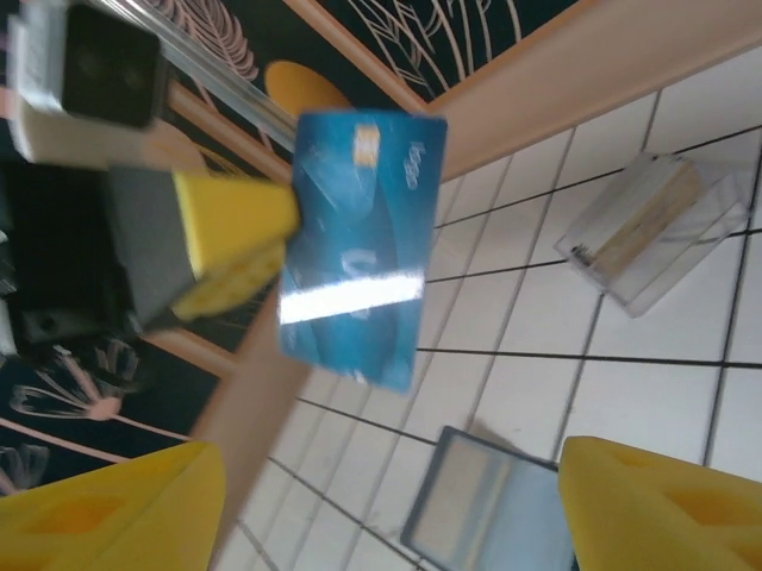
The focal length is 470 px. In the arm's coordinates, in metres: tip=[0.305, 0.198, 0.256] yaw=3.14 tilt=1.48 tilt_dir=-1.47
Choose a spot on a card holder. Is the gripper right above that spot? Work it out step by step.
Card holder: at (688, 256)
Where the gripper would land: below the image
Offset right in the image: about 0.078 m
Offset up in the image: about 0.243 m
Image right, in the arm's axes = (cos(yaw), sin(yaw)) = (cos(3.14), sin(3.14)) = (-1.000, 0.002)
Image up, in the arm's axes = (-sin(yaw), cos(yaw)) = (-0.002, -1.000)
Move = offset right * image right + offset up * image up = 0.078 * (-1.000, 0.002) + 0.243 * (-0.002, -1.000) = (-0.078, -0.243) m
Target = tip + move = (0.305, 0.198) + (-0.078, -0.243) = (0.227, -0.045) m
Length of the move = sqrt((-0.078)^2 + (-0.243)^2) = 0.255 m
Lined up (within 0.02 m)? 0.255 >= 0.02, so no
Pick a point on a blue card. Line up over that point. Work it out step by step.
Blue card: at (357, 250)
Where the gripper would land: below the image
Offset right in the image: about -0.002 m
Offset up in the image: about 0.076 m
Image right, in the arm's axes = (cos(yaw), sin(yaw)) = (cos(3.14), sin(3.14)) = (-1.000, 0.002)
Image up, in the arm's axes = (-sin(yaw), cos(yaw)) = (-0.002, -1.000)
Move = offset right * image right + offset up * image up = -0.002 * (-1.000, 0.002) + 0.076 * (-0.002, -1.000) = (0.002, -0.076) m
Target = tip + move = (0.305, 0.198) + (0.002, -0.076) = (0.307, 0.122) m
Length of the move = sqrt(0.002^2 + (-0.076)^2) = 0.076 m
Lined up already (within 0.02 m)? 0.076 >= 0.02, so no
